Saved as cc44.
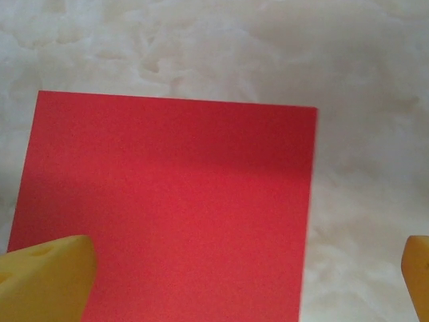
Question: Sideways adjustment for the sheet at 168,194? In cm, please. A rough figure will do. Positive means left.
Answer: +5

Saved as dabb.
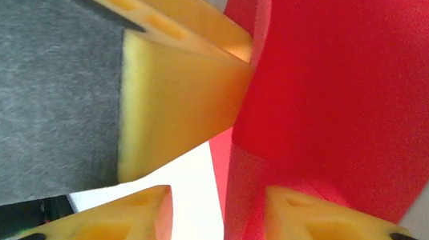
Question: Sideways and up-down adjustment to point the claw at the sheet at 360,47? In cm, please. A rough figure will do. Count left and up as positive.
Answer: [-4, +4]

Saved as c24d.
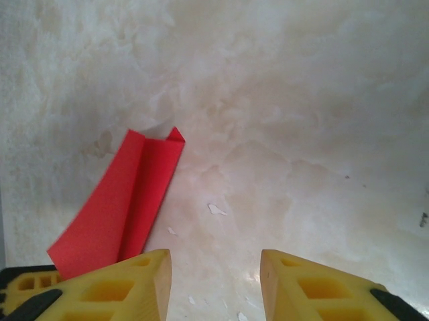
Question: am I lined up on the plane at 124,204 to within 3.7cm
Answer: no

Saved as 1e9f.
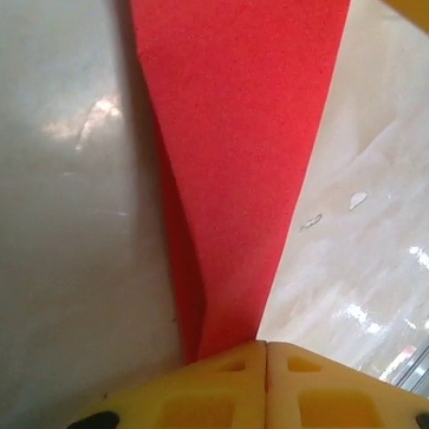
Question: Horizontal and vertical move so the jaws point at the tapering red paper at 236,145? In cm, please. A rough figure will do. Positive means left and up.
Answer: [+0, +5]

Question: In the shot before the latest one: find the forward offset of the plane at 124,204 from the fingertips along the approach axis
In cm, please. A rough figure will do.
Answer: 9

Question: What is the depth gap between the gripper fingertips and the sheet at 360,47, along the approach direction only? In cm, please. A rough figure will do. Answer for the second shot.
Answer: 2

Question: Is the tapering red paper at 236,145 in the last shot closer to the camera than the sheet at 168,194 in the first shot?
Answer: yes

